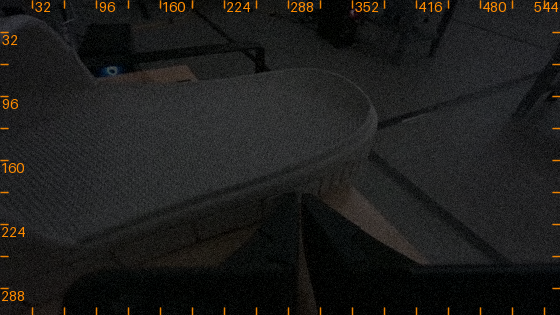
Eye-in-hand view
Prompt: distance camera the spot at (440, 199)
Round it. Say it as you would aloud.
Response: One hundred fifty-two centimetres

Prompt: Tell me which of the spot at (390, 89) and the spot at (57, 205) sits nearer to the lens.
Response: The spot at (57, 205)

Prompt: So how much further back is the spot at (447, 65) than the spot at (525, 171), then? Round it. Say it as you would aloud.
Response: One hundred twenty-six centimetres

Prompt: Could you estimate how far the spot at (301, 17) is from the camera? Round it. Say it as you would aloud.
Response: Three hundred eighty-one centimetres

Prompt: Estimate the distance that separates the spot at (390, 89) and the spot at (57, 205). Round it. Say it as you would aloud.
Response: Two hundred sixty-nine centimetres

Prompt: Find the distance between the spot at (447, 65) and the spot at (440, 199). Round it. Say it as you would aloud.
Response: Two hundred eleven centimetres

